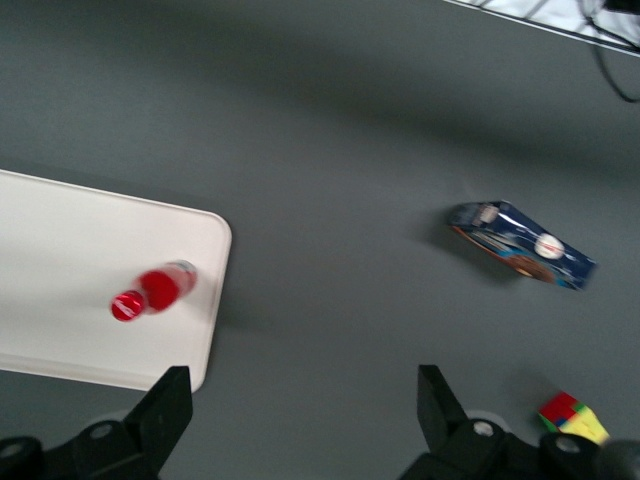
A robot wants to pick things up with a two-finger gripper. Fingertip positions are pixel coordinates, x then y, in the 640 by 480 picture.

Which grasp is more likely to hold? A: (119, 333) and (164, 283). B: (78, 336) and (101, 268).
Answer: A

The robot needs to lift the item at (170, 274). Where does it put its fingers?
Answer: [[128, 277], [156, 317]]

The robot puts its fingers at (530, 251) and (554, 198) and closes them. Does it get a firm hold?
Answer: No

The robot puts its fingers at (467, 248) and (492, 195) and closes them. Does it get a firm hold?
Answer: No

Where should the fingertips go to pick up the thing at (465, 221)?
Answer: [[528, 280], [561, 228]]

